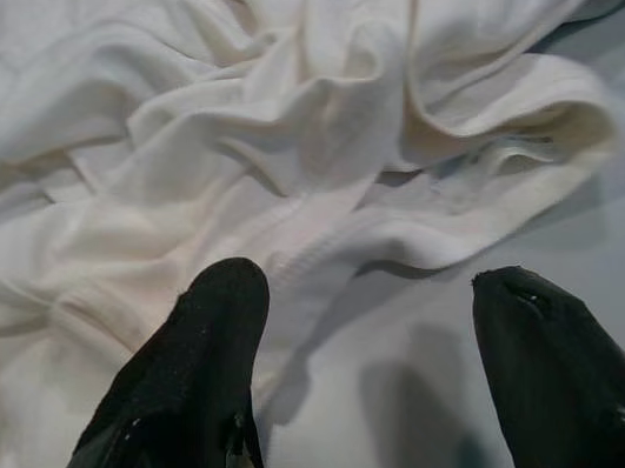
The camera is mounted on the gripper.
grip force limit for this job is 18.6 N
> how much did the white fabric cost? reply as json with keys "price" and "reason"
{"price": null, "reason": "can't tell the price from a photo"}
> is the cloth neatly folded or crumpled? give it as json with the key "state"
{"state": "crumpled"}
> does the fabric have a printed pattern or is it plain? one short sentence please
it looks plain, with no printed pattern showing.
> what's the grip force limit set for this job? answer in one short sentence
the grip force limit is 18.6 N.
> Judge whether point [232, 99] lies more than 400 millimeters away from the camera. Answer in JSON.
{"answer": false}
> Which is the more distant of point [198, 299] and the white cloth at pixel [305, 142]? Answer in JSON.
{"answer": "white cloth at pixel [305, 142]"}
